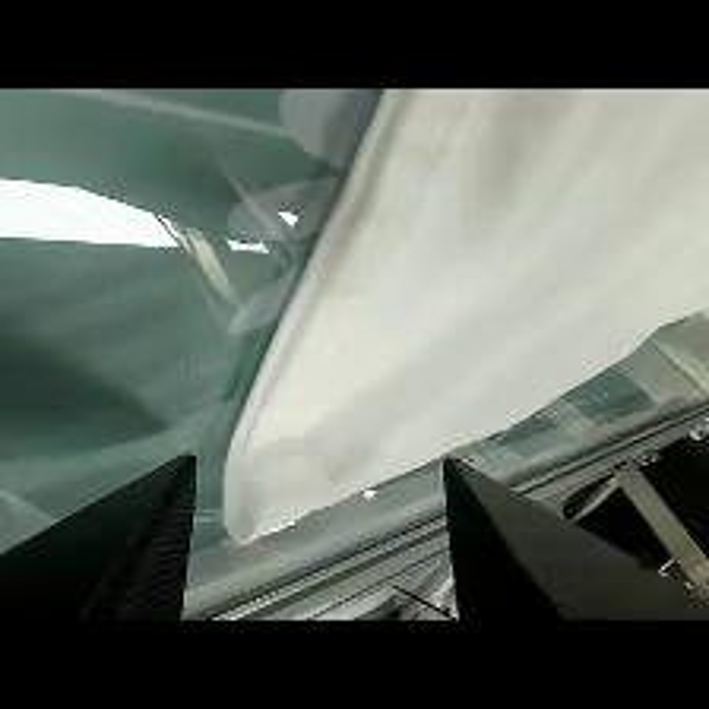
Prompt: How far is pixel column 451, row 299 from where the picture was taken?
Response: 8.5 inches

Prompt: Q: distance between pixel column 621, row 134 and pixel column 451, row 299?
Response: 2.5 inches

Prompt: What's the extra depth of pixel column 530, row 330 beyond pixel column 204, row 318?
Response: 4.7 inches

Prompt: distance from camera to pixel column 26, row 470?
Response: 6.3 inches

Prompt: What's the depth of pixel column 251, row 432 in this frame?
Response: 8.0 inches

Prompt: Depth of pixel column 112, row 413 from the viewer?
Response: 6.4 inches

